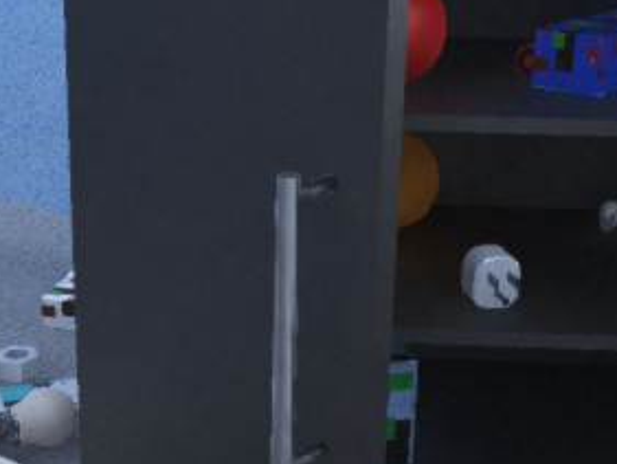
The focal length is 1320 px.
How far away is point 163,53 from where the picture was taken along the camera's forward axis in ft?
2.227

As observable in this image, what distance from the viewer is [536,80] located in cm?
82.5

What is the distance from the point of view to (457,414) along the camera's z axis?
98.0 centimetres

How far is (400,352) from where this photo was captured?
0.891 m

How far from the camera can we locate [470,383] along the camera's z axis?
1033mm

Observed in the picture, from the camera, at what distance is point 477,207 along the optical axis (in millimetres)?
1030

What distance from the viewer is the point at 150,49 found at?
68.5 centimetres

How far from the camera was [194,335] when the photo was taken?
71.2cm
